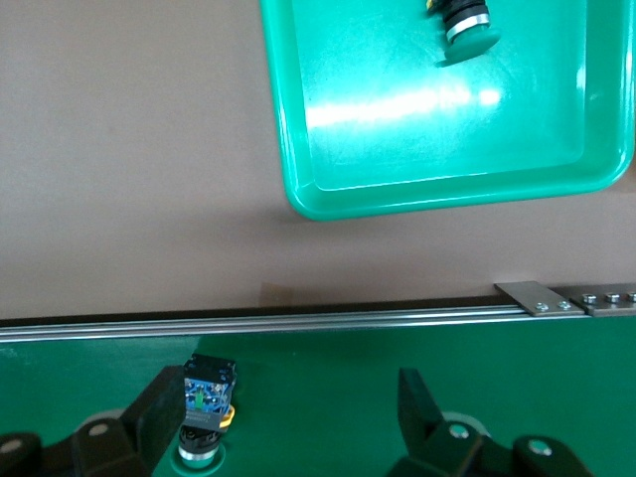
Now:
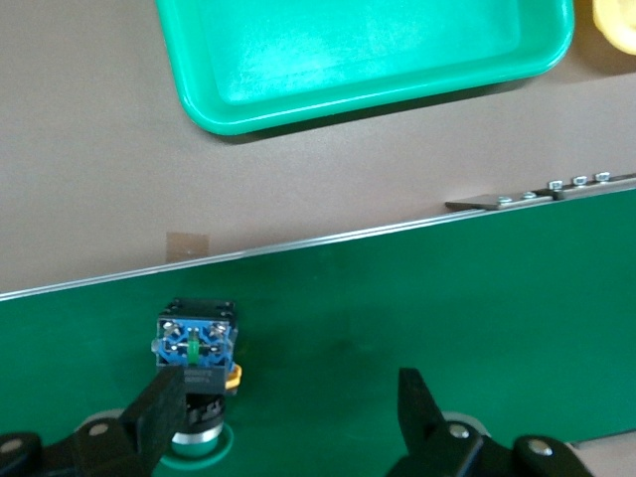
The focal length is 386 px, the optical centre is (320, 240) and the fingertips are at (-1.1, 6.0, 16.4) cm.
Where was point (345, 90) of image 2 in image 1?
[419, 191]
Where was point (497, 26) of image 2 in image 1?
[561, 139]
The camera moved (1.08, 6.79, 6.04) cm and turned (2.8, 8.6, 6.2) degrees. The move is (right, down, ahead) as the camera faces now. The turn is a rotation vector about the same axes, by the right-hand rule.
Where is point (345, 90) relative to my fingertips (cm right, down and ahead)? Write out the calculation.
In image 1: (419, 191)
Lens distortion: small
Without the rotation = (419, 191) rotated by (-2.8, -8.6, -6.2) degrees = (354, 204)
Parallax in y = 204 − 90 = 114 px
Pixels from centre = 204 − 240 = -36 px
Depth = (focal length × move down − pixels from centre × move ahead) / parallax = (386 × 6.79 − (-36) × 6.04) / 114 = (2620.94 − (-217.44)) / 114 = 2838.38 / 114 = 24.9 cm
Right of the camera = (x − centre x) × depth / focal length = (345 − 320) × 24.9 / 386 = 1.6 cm
Down from the camera = (y − centre y) × depth / focal length = (90 − 240) × 24.9 / 386 = -9.7 cm
From the fingertips = (right, down, depth) − fingertips = (1.6, -9.7, 24.9) − (-1.1, 6.0, 16.4) = (2.7, -15.7, 8.5) cm
Between the fingers? no
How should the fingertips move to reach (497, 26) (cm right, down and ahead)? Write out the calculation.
In image 1: (561, 139)
Lens distortion: small
Without the rotation = (561, 139) rotated by (-2.8, -8.6, -6.2) degrees = (475, 145)
Parallax in y = 145 − 26 = 119 px
Pixels from centre = 145 − 240 = -95 px
Depth = (focal length × move down − pixels from centre × move ahead) / parallax = (386 × 6.79 − (-95) × 6.04) / 119 = (2620.94 − (-573.8)) / 119 = 3194.74 / 119 = 26.8 cm
Right of the camera ≈ 12.4 cm
Down from the camera ≈ -15.1 cm
From the fingertips = (right, down, depth) − fingertips = (12.4, -15.1, 26.8) − (-1.1, 6.0, 16.4) = (13.5, -21.1, 10.4) cm
Between the fingers? no
